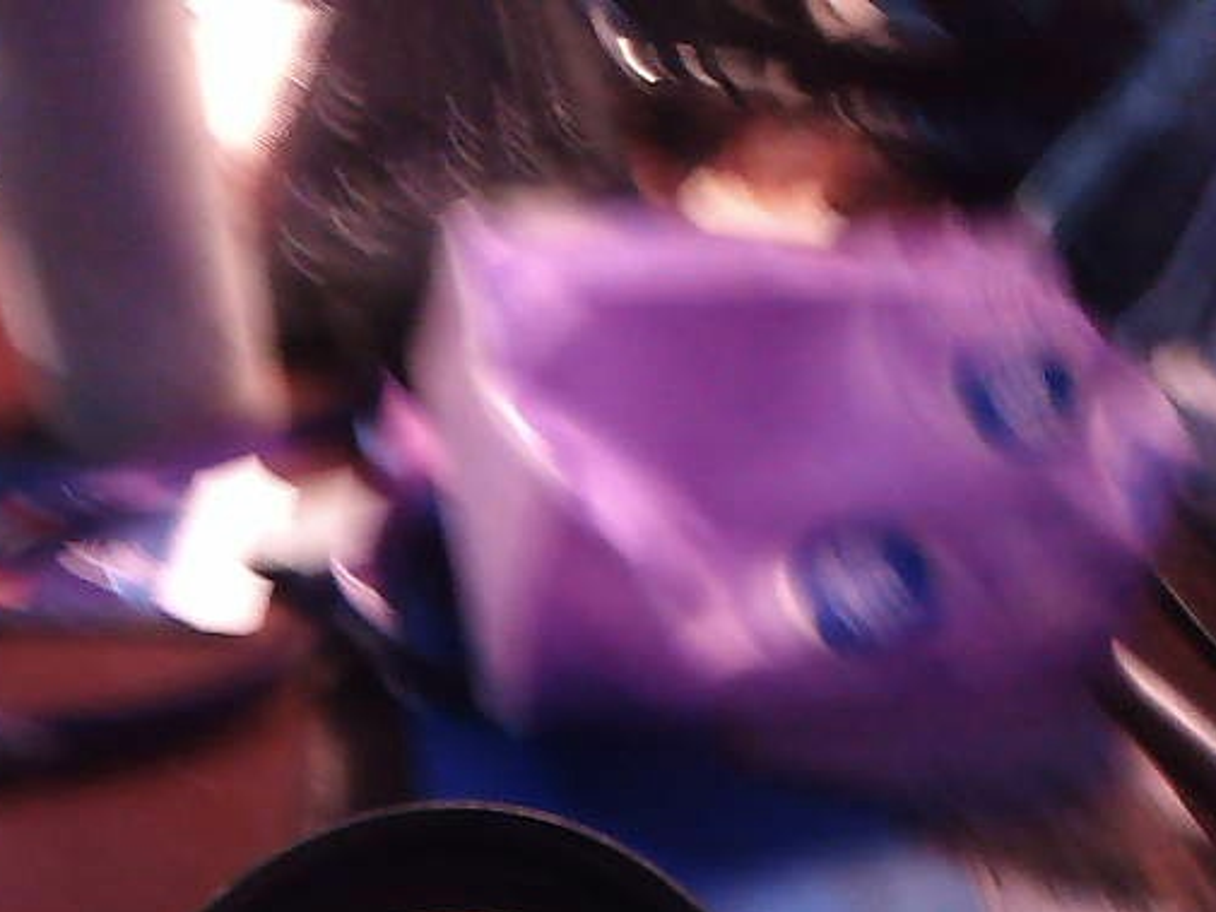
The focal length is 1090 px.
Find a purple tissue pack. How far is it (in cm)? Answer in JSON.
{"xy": [783, 506], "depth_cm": 20.6}
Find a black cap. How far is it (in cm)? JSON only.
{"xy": [458, 862], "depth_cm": 10.9}
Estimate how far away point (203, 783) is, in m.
0.238
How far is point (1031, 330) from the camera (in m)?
0.217
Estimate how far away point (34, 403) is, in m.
0.352
